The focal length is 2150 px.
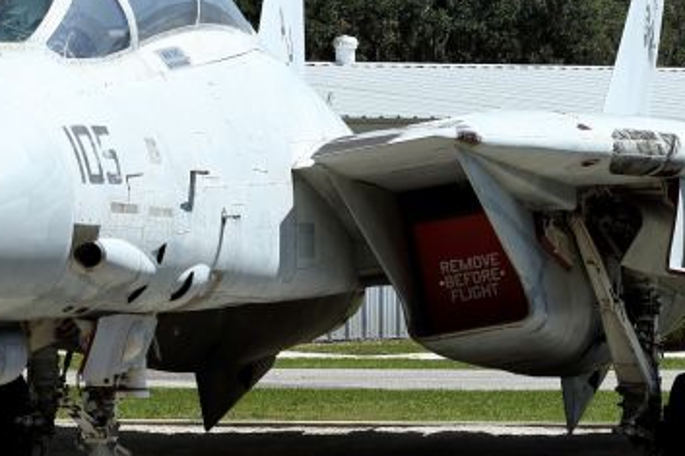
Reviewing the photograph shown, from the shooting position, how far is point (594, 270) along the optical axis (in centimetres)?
1355

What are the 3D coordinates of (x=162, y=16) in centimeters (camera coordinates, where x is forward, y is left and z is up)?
(1145, 96, 113)

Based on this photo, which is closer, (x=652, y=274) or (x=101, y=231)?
(x=101, y=231)

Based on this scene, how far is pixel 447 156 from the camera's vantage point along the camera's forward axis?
40.8 ft

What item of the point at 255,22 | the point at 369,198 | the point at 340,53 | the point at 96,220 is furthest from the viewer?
the point at 255,22

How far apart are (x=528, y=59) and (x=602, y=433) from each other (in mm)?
43029

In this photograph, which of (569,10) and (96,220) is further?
(569,10)

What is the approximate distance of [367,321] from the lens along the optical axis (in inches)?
1327

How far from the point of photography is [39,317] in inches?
386

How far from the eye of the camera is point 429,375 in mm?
26481

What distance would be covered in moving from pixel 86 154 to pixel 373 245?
333cm

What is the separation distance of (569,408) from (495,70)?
25.1m

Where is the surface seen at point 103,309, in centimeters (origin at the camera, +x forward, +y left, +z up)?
(1027, 114, -39)

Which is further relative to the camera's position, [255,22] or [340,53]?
[255,22]

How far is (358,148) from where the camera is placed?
40.1ft

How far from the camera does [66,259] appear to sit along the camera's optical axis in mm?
9431

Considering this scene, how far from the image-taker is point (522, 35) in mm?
60072

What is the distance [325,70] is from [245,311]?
78.4 ft

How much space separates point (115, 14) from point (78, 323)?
5.31ft

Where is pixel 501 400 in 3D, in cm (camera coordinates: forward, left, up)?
(2189, -162, -176)

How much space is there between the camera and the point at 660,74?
40785mm

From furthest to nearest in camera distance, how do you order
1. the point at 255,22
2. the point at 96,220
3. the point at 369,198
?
1. the point at 255,22
2. the point at 369,198
3. the point at 96,220

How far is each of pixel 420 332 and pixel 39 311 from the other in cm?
397
